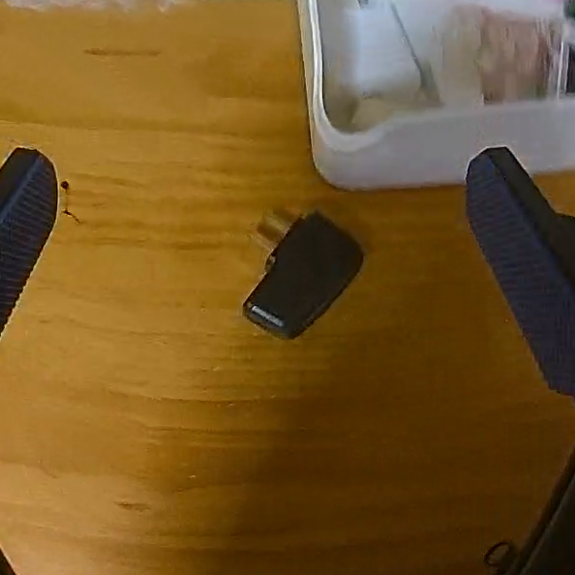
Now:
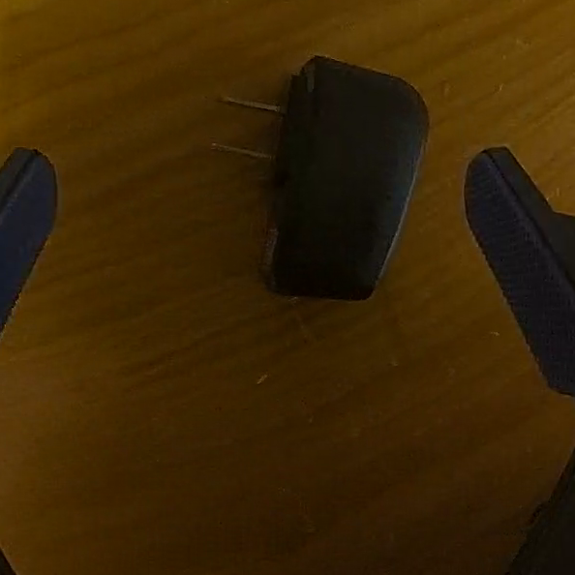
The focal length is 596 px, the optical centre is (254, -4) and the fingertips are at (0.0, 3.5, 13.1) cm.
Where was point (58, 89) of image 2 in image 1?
[184, 186]
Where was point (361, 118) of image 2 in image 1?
[321, 248]
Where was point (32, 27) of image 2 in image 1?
[182, 153]
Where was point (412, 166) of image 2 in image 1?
[341, 280]
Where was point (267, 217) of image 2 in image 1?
[256, 281]
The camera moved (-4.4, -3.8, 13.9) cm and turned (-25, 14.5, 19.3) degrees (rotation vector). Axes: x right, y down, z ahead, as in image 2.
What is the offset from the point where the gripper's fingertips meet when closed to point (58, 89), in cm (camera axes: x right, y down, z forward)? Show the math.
Same point in image 1: (184, 186)
Lens distortion: too large to triangulate
Depth by eye: about 16.2 cm
Right of the camera: about -5.6 cm
Down from the camera: about 2.7 cm
From the fingertips = (right, down, depth) - fingertips = (-5.6, 2.7, 16.2) - (0.0, 3.5, 13.1) = (-5.6, -0.8, 3.1) cm
Between the fingers? no
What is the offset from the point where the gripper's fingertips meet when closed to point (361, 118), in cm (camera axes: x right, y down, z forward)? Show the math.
Same point in image 1: (321, 248)
Lens distortion: too large to triangulate
Depth by eye: about 14.1 cm
Right of the camera = (x - centre x) * depth / focal length = (361 - 254) * 14.1 / 596 = 2.5 cm
Down from the camera = (y - centre y) * depth / focal length = (118 - (-4)) * 14.1 / 596 = 2.9 cm
From the fingertips = (right, down, depth) - fingertips = (2.5, 2.9, 14.1) - (0.0, 3.5, 13.1) = (2.5, -0.6, 1.0) cm
Between the fingers? maybe
